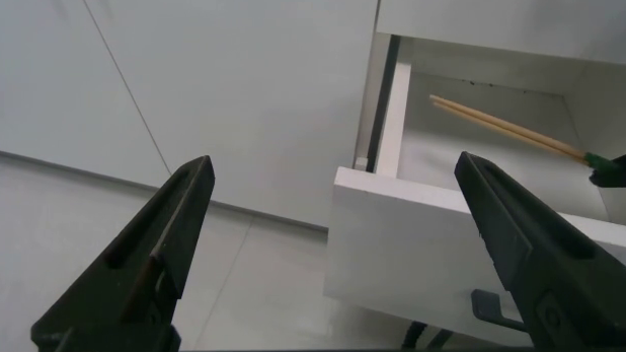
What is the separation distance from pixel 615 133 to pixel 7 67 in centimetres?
90.1

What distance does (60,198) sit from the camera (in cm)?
79.7

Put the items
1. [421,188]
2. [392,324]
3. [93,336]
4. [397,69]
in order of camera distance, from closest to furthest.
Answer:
1. [93,336]
2. [421,188]
3. [397,69]
4. [392,324]

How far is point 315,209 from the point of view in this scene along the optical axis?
58.3 centimetres

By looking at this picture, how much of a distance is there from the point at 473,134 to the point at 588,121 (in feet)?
0.539

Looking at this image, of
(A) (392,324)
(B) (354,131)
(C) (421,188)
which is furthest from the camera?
(A) (392,324)

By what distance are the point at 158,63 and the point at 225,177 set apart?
0.216 meters

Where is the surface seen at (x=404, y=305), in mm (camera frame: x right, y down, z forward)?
(97, 138, 345)

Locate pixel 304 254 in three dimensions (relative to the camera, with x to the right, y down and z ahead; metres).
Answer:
(-0.021, 0.172, 0.717)

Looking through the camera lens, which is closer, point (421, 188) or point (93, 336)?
point (93, 336)

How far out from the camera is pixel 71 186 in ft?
2.685

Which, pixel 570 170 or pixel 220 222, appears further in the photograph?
pixel 220 222

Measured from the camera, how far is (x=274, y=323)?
62.9cm

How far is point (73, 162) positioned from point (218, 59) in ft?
1.631

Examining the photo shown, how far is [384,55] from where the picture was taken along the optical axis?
1.193ft

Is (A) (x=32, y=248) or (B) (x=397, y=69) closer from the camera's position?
(B) (x=397, y=69)

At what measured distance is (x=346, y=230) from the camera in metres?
0.265

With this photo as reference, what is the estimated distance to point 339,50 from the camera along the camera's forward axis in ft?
1.173

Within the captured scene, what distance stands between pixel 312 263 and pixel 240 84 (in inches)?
16.78

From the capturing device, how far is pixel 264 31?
36.3 centimetres

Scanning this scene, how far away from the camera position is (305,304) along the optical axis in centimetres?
65.1

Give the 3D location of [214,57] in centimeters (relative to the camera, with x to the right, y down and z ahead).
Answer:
(-12.3, -14.7, 40.3)

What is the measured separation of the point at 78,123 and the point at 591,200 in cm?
80.7
